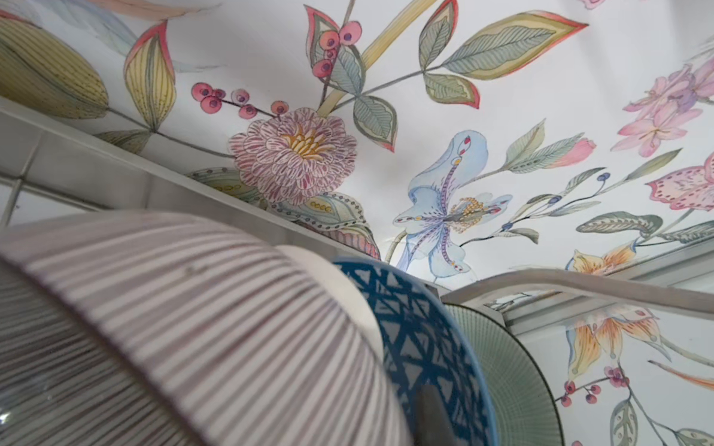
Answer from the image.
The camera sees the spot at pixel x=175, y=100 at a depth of 23 cm.
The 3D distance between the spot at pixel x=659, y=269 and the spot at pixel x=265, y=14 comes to 55 cm.
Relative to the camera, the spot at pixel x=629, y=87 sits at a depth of 27 cm.
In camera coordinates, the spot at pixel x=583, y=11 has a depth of 21 cm.
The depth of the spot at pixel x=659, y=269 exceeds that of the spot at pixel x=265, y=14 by 30 cm.
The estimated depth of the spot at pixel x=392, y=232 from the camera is 39 cm.
